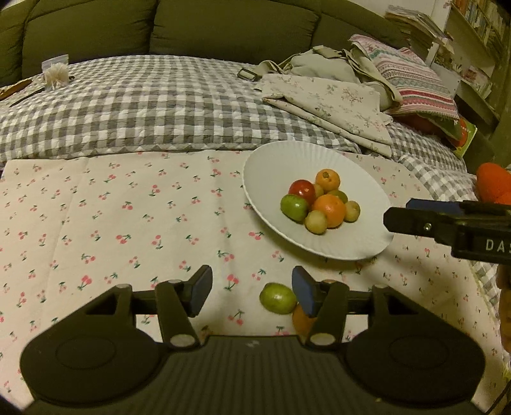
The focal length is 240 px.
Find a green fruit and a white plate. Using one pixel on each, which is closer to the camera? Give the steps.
Green fruit: at (277, 298), depth ≈ 20.4 cm
White plate: at (278, 165), depth ≈ 33.1 cm
Compare the depths: 20.4 < 33.1
Closer to the camera: green fruit
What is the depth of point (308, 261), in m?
0.259
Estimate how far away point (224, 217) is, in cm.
27.8
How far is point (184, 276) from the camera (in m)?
0.220
